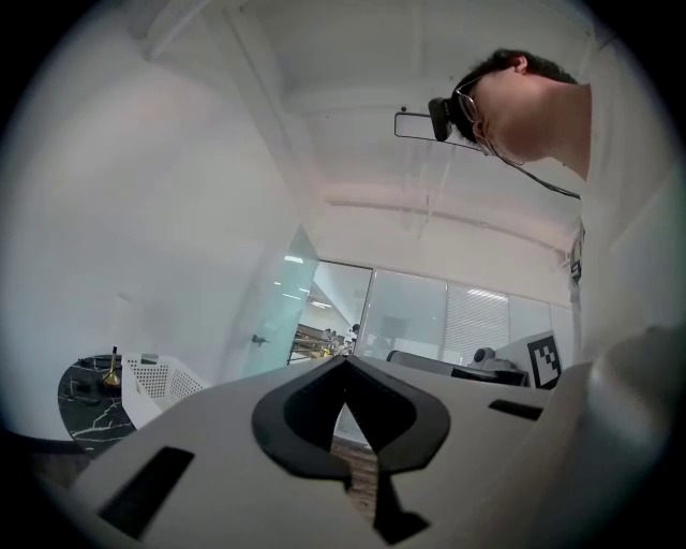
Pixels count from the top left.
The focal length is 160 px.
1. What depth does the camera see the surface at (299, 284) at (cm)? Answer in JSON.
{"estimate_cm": 209.8}
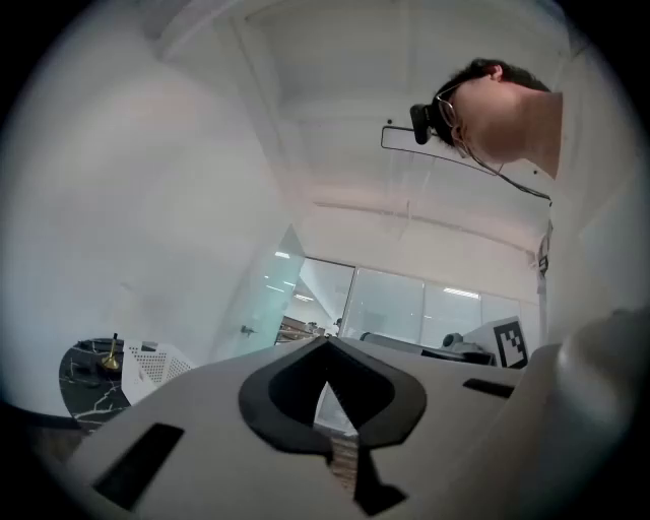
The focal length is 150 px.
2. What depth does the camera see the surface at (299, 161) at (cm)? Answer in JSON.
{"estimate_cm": 207.1}
